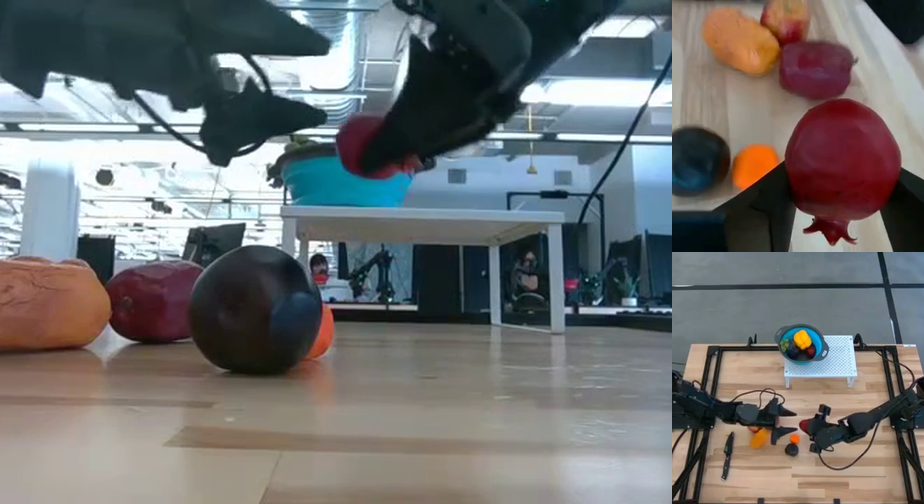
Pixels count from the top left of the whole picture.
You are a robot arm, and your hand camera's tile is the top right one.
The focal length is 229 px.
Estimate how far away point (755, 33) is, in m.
0.25
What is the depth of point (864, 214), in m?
0.08
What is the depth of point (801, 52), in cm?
23.8
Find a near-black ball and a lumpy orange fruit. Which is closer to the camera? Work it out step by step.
Near-black ball: at (691, 160), depth ≈ 16.4 cm
Lumpy orange fruit: at (740, 40), depth ≈ 24.1 cm
Comparison: 16.4 < 24.1
Closer to the camera: near-black ball
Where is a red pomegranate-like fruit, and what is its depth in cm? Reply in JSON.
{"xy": [843, 161], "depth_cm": 7.4}
